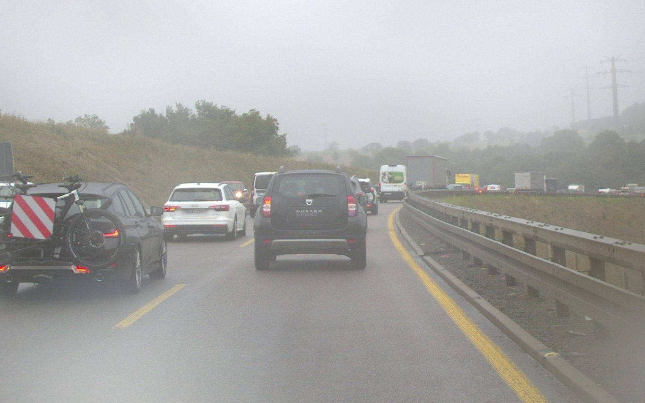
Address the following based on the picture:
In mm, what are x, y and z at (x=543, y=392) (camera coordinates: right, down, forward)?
(1518, 1303, 9945)

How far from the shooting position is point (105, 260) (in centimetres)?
1703

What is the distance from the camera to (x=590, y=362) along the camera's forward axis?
10.8m

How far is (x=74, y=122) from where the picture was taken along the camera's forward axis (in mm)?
16707

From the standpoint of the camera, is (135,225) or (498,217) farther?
(498,217)

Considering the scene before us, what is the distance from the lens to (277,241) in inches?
881

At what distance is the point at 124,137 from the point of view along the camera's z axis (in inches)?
662

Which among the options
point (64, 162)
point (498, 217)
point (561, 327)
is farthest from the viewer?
point (498, 217)

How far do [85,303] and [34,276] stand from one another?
25.5 inches

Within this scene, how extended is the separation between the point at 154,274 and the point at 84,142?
1726 millimetres

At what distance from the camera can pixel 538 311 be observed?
15.1 m

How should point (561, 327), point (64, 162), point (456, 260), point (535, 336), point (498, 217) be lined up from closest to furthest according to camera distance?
point (535, 336) < point (561, 327) < point (64, 162) < point (498, 217) < point (456, 260)

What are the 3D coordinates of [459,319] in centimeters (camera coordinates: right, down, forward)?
(138, 119, 1463)

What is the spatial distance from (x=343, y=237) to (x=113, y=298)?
6194 millimetres

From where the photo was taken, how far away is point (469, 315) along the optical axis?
15183 mm

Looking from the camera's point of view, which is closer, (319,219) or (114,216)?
(114,216)

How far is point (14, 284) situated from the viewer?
1663 centimetres

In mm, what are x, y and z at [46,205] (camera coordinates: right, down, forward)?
(-3186, 46, 16719)

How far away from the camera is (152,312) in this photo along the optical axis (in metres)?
16.8

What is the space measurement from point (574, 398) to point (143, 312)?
8.17m

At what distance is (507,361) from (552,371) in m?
0.70

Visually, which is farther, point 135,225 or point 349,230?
point 349,230

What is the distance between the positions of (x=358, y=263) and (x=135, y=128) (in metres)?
6.49
